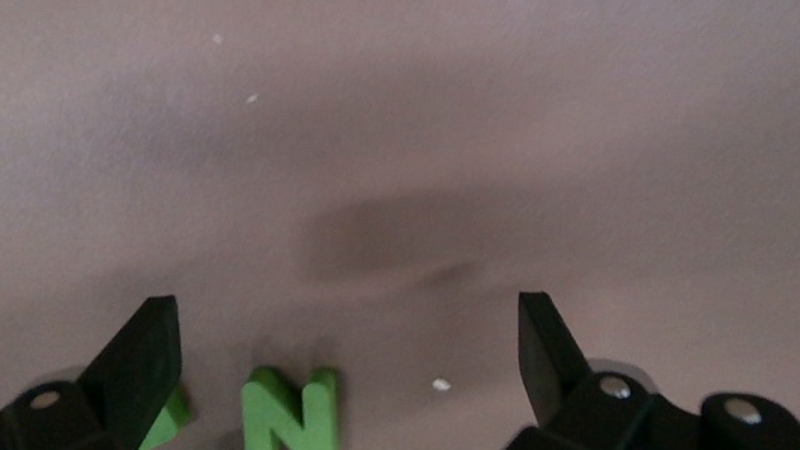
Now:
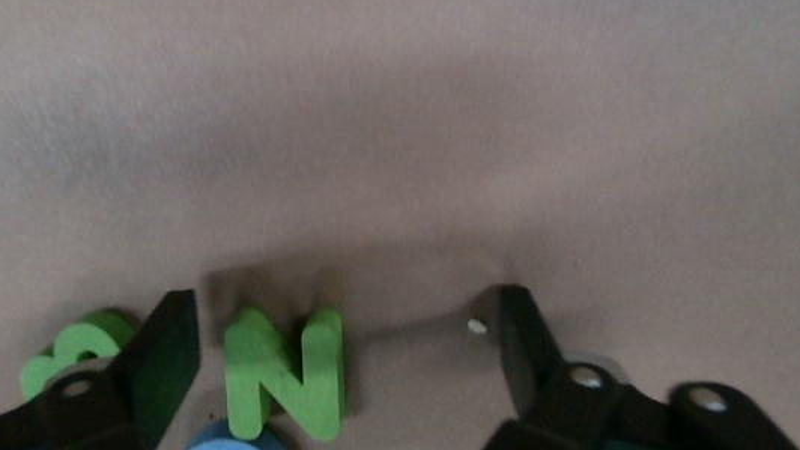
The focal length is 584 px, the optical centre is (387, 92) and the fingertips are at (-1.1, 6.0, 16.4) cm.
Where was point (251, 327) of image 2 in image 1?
[263, 384]
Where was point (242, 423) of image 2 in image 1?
out of view
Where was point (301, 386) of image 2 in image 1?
[302, 430]
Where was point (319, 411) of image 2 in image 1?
[317, 449]
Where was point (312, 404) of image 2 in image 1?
[311, 444]
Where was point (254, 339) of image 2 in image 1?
[266, 394]
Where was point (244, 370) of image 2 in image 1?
[258, 419]
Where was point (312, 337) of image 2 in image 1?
[311, 392]
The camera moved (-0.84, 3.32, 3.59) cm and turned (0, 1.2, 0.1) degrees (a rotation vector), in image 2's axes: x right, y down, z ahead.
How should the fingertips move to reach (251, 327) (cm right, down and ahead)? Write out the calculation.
Same point in image 1: (263, 384)
Lens distortion: small
With the camera's turn undone = (263, 384) rotated by (0, -1.2, -0.1) degrees = (251, 386)
Parallax in y = 386 − 327 = 59 px
Pixels from centre = 386 − 92 = 294 px
Depth = (focal length × move down − pixels from centre × move ahead) ÷ parallax = (584 × 3.32 − 294 × 3.59) ÷ 59 = (1938.88 − 1055.46) ÷ 59 = 883.42 ÷ 59 = 15.0 cm
Right of the camera = (x − centre x) × depth ÷ focal length = (251 − 387) × 15.0 ÷ 584 = -3.5 cm
Down from the camera = (y − centre y) × depth ÷ focal length = (327 − 92) × 15.0 ÷ 584 = 6.0 cm
From the fingertips = (right, down, depth) − fingertips = (-3.5, 6.0, 15.0) − (-1.1, 6.0, 16.4) = (-2.4, 0.0, -1.4) cm
Would closing now pinch that exact spot? maybe
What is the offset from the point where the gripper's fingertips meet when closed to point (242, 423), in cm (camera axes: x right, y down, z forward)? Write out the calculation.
Same point in image 1: out of view, so can't triangulate
Depth by eye ≈ 15.0 cm
Right of the camera = (x − centre x) × depth ÷ focal length = (242 − 387) × 15.0 ÷ 584 = -3.7 cm
Down from the camera = (y − centre y) × depth ÷ focal length = (423 − 92) × 15.0 ÷ 584 = 8.5 cm
From the fingertips = (right, down, depth) − fingertips = (-3.7, 8.5, 15.0) − (-1.1, 6.0, 16.4) = (-2.6, 2.5, -1.4) cm
Would closing now pinch that exact spot? no
